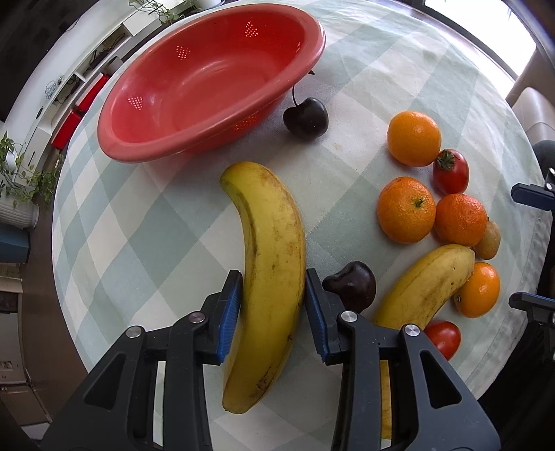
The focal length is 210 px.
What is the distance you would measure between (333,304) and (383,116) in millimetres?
142

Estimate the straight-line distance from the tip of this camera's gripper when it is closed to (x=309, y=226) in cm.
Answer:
4.1

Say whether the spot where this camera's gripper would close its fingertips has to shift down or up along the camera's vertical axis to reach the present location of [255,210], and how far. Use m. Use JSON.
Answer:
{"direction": "up", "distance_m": 0.041}

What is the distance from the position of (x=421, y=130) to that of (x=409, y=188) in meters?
0.04

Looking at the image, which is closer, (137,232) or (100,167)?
(137,232)

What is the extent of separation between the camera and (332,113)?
0.14 meters

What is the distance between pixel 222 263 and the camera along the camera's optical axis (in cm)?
13.7

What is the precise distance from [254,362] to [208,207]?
105mm

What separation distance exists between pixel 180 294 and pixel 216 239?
48mm

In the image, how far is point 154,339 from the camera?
0.210ft

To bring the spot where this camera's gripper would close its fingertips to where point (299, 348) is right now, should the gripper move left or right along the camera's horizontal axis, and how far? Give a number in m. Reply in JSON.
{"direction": "right", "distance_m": 0.018}

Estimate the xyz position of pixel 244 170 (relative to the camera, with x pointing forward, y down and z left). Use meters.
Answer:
(0.121, -0.030, 0.015)

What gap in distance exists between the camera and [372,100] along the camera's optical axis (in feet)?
0.46

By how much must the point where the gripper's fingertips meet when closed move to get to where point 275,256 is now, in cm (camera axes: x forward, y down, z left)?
(-3.2, -1.9, -0.2)

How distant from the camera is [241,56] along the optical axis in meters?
0.17

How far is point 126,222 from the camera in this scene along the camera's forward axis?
0.16 metres

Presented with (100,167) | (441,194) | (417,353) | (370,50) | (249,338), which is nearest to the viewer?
(417,353)

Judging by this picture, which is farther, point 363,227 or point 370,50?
point 370,50

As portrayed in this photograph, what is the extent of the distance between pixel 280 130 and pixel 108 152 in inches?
4.92

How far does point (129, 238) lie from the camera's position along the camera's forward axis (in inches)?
6.13

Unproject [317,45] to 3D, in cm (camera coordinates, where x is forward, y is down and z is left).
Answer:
(9.4, -10.6, -2.8)

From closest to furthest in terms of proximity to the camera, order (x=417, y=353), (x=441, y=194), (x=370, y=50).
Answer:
(x=417, y=353)
(x=441, y=194)
(x=370, y=50)

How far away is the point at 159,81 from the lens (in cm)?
16.7

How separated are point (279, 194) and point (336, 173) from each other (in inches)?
1.91

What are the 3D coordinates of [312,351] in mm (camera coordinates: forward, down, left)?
(114, 80, -26)

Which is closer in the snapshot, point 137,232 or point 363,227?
point 363,227

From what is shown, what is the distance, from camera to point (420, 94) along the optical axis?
0.13 metres
